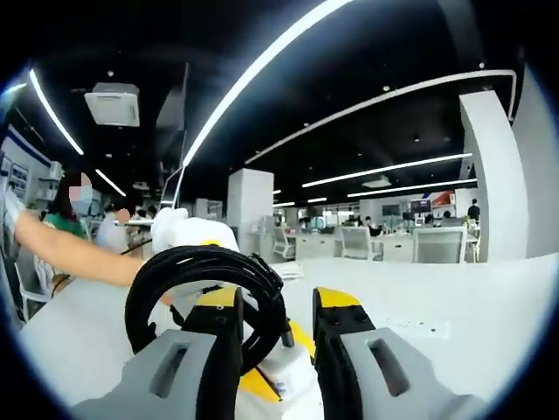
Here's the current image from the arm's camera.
Input: So how far away from us is point (270, 185) in this picture?
Options: 16 feet | 11 feet
Output: 16 feet
Input: Along the camera's optical axis, how much farther is point (315, 72) than point (255, 54)?
Options: 2 feet | 1 foot
Output: 1 foot
Input: Need depth of point (173, 71) from the camera.
Options: 5 feet | 2 feet
Output: 5 feet
Input: Which one's nearer, point (238, 164) or point (341, 61)?
Options: point (238, 164) | point (341, 61)
Output: point (341, 61)
Input: Please report the distance between the lens and point (330, 192).
Options: 34 feet | 17 feet
Output: 17 feet
Input: Based on this photo, what's the distance between point (315, 72) and point (330, 192)?
Options: 12 feet | 6 feet
Output: 12 feet
Input: dist point (238, 164) to point (341, 61)?
Options: 59 feet | 129 feet | 27 feet | 12 feet
Output: 12 feet
